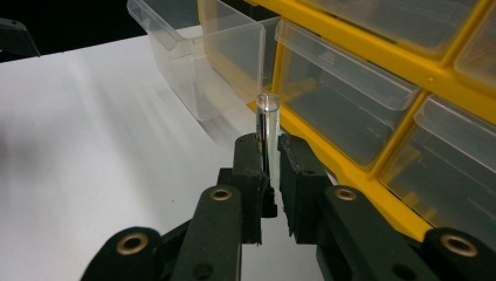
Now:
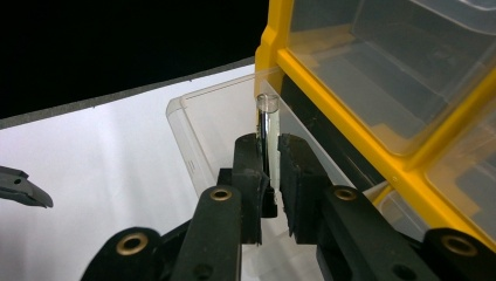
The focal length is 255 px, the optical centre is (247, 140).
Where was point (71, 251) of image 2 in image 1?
[50, 135]
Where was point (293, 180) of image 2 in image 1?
on the gripper
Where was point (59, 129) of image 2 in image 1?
[30, 68]
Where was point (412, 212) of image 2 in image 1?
[293, 25]
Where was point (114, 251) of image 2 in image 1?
on the gripper
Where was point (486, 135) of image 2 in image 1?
out of view
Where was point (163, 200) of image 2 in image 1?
[129, 102]
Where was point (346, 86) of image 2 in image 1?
out of view
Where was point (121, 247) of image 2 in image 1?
on the gripper
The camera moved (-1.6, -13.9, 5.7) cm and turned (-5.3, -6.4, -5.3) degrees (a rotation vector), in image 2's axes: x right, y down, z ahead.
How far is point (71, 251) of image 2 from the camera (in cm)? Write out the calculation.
Same point in image 1: (50, 135)
Lens distortion: small
With the camera's turn undone = (50, 135) rotated by (5.3, 6.4, 5.3) degrees = (93, 97)
Disparity in y = 97 - 251 = -154 px
Pixels from centre = 97 - 140 = -43 px
Depth = (focal length * move down - pixels from centre * move ahead) / disparity = (255 * (-13.9) - (-43) * 5.7) / (-154) = (-3544.5 - (-245.1)) / (-154) = -3299.4 / (-154) = 21.4 cm
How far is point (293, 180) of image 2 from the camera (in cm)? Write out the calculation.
Same point in image 1: it moves with the camera, so can't triangulate
Depth by eye ≈ 8.0 cm
